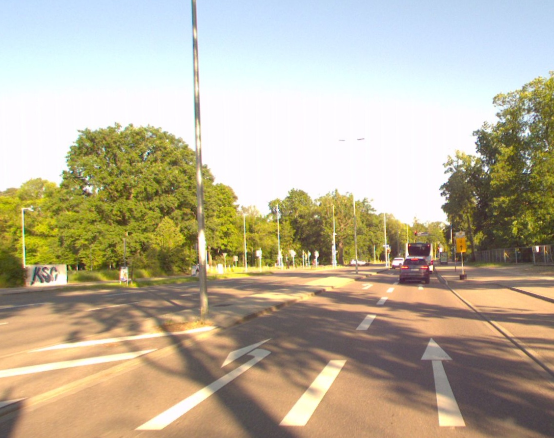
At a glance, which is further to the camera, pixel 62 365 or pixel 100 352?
pixel 100 352

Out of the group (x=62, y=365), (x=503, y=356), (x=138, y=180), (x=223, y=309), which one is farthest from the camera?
(x=138, y=180)

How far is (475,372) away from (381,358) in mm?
1715

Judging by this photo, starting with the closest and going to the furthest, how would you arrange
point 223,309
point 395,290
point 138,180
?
point 223,309 → point 395,290 → point 138,180

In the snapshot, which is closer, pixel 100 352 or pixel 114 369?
pixel 114 369

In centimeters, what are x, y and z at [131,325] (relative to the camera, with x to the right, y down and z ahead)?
(-324, 254, 1239)

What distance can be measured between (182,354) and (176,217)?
59766mm

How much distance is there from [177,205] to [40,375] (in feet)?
214

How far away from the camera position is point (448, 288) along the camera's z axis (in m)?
23.9

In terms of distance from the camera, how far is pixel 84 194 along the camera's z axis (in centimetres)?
7556

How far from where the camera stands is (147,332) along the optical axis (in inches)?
447

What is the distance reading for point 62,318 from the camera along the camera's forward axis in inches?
602

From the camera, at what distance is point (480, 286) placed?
22.9m

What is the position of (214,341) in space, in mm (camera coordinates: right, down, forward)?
(-1091, 2328, 9635)

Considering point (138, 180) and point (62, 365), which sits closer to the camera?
point (62, 365)

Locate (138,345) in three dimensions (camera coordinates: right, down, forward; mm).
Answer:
(-2389, 2316, 9530)

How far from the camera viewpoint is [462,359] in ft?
21.9

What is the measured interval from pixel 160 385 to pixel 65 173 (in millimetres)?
66251

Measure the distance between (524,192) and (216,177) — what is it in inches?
1776

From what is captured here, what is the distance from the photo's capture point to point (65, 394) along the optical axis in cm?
631

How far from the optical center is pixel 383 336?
918 centimetres

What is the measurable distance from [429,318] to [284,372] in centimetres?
646

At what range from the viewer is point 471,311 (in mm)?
13053
